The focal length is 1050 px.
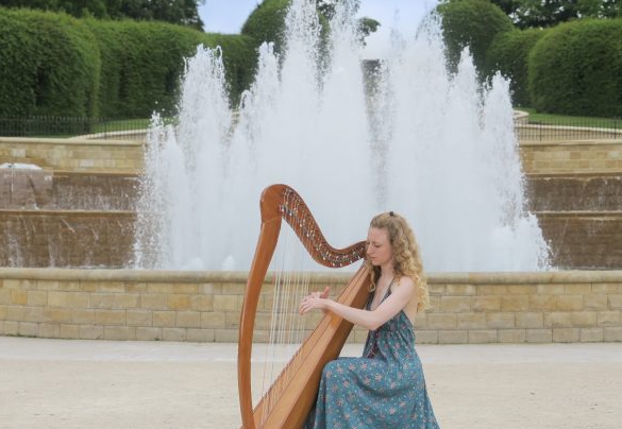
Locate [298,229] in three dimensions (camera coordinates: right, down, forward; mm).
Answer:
(-63, 76, 5191)

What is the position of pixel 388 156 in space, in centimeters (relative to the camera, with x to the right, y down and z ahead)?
(132, -98, 1767)

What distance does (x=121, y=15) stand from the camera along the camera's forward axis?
48224mm

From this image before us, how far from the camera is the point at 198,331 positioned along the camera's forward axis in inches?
456

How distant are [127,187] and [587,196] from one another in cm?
874

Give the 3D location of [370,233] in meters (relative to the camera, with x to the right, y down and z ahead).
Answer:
(0.31, 0.10, 5.40)

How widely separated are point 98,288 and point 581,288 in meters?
5.31

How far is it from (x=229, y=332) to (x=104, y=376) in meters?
2.59

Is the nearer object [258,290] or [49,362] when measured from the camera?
[258,290]

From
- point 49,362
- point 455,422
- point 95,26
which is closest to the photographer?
point 455,422

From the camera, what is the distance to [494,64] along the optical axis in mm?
39169

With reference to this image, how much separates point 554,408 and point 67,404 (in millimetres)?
3554

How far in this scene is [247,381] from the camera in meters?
4.94

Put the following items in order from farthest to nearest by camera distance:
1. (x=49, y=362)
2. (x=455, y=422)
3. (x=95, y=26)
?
(x=95, y=26) > (x=49, y=362) > (x=455, y=422)

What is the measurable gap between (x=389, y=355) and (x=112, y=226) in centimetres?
1165

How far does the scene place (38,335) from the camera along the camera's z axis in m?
12.0

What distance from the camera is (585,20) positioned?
35.3 meters

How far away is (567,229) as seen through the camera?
1654 centimetres

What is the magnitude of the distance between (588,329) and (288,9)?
30.7 m

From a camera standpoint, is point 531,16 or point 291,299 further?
point 531,16

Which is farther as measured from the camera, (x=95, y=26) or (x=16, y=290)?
(x=95, y=26)

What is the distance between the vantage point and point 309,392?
18.1ft

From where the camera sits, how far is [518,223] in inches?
651
